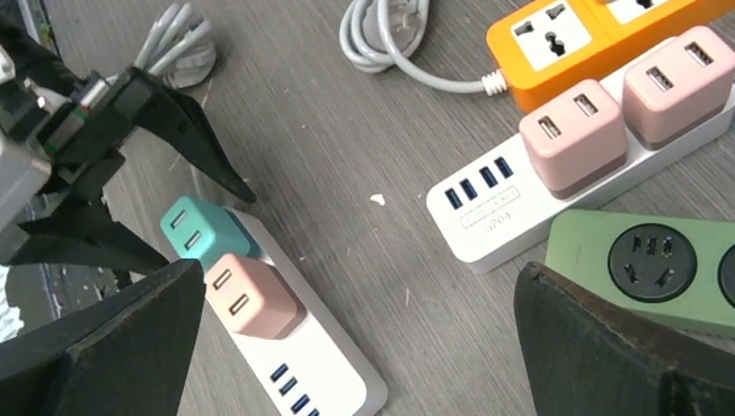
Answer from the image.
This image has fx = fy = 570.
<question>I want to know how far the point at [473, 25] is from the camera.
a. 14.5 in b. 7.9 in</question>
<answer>a</answer>
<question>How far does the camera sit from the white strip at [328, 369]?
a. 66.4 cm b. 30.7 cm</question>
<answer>b</answer>
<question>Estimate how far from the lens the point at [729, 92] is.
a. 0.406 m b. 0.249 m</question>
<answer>b</answer>
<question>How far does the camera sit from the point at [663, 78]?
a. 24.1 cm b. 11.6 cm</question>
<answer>a</answer>
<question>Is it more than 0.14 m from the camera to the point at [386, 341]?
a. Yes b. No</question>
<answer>a</answer>
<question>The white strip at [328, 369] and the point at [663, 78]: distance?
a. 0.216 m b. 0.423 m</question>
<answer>a</answer>
